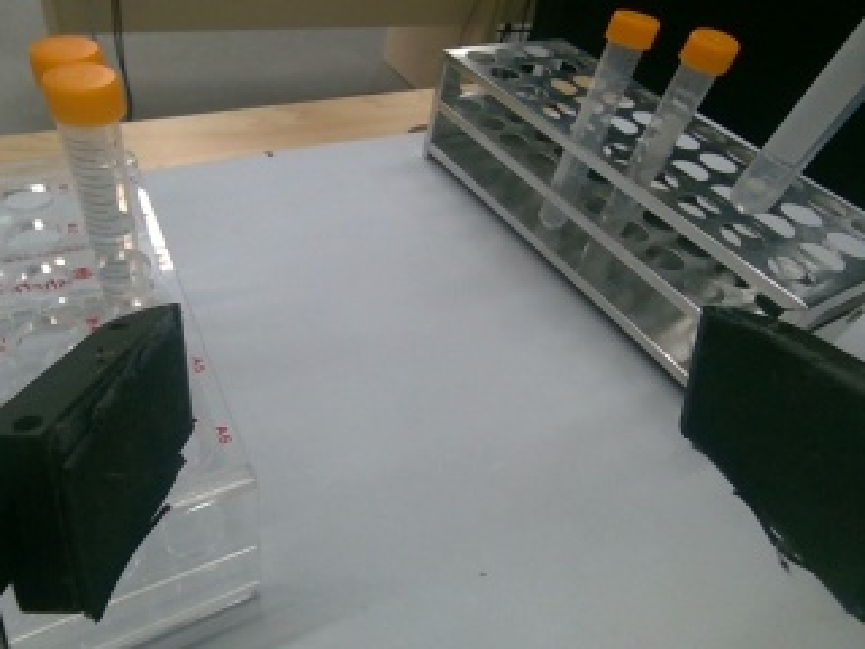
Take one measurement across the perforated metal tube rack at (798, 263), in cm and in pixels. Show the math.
Real span ≈ 25.1 cm
Opposite edges: (436, 98), (836, 334)
Span in the image = √((836 − 436)² + (334 − 98)²) = 464 px
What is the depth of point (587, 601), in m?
0.20
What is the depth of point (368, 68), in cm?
222.8
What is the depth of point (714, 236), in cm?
24.4
